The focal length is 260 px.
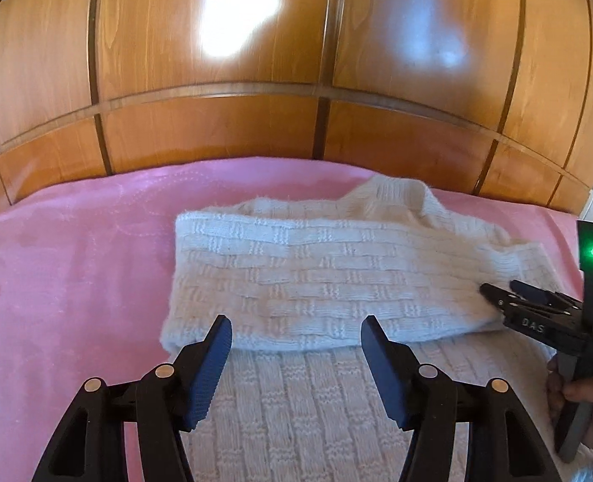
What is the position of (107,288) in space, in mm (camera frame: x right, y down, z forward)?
(-191, 46, 208)

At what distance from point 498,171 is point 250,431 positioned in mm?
643

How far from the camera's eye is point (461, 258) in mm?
233

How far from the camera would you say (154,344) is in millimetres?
176

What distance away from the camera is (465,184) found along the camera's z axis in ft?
1.52

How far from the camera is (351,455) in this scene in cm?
12.3

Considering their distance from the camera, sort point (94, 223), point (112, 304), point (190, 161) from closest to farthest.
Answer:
point (112, 304), point (94, 223), point (190, 161)

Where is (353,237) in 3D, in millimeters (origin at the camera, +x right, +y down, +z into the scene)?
(52, -3, 237)

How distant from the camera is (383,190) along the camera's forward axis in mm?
318

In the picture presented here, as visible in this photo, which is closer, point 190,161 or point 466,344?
point 466,344

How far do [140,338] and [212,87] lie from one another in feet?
1.11

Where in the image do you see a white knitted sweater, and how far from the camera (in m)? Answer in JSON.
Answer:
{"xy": [322, 269], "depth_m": 0.217}

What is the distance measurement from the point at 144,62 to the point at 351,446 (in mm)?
496

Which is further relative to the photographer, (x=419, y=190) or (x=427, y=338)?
(x=419, y=190)

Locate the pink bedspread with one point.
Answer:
(65,279)

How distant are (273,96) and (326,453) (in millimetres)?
415

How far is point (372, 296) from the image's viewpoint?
198mm

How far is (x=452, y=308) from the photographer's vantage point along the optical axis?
0.632 feet

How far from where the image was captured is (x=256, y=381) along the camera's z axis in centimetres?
15.9
